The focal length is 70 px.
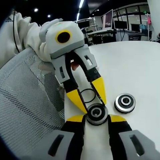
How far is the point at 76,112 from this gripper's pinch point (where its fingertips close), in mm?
45

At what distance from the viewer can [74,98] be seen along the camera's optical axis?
0.12 meters

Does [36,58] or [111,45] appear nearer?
[36,58]

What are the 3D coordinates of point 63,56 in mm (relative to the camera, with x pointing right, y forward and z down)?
(-37, 146, -51)

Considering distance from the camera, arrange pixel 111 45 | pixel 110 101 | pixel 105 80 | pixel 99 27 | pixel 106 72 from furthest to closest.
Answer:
pixel 99 27 → pixel 111 45 → pixel 106 72 → pixel 105 80 → pixel 110 101

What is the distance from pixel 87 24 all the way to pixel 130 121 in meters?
4.06

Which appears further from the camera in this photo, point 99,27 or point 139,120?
point 99,27

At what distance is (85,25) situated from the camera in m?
2.89

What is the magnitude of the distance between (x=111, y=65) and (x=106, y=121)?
0.656 ft

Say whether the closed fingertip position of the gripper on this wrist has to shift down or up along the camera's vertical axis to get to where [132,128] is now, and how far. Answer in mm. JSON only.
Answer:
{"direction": "down", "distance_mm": 22}

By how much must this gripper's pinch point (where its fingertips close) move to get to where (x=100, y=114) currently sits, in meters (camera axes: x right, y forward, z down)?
(0.005, -0.014, -0.005)

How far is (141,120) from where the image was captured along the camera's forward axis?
76 millimetres

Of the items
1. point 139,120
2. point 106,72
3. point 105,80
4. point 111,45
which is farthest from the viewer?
point 111,45

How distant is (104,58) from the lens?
294 mm

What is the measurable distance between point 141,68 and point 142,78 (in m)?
0.06

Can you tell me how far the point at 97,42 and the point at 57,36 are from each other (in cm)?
374.7

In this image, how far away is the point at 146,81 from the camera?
132 mm

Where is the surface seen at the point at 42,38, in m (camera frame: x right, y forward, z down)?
(-0.082, 0.112, -0.084)

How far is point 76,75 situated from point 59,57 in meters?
0.12

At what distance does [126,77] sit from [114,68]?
0.06m

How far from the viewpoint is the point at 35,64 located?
21.1 centimetres

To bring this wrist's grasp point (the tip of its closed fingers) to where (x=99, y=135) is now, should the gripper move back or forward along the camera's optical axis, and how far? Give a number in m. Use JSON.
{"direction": "back", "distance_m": 0.027}

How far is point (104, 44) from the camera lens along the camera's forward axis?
0.49 m

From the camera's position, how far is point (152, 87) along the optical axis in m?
0.11

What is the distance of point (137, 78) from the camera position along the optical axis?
0.498 feet

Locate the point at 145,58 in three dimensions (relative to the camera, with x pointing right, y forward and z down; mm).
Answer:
(298, 214, -110)

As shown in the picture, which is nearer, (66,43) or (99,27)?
(66,43)
